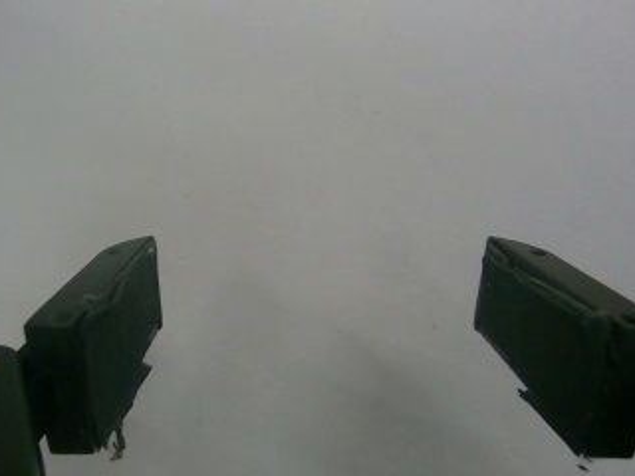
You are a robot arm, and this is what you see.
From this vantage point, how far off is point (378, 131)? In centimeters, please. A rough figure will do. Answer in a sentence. The camera is 18cm from point (378, 131).
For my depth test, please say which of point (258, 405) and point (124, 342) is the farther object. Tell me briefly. Farther: point (258, 405)
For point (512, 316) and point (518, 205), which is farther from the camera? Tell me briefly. Farther: point (518, 205)
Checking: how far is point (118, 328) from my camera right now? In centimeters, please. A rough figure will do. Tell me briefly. Close to 7cm.
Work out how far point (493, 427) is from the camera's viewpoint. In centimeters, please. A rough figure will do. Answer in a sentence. That's 13cm.
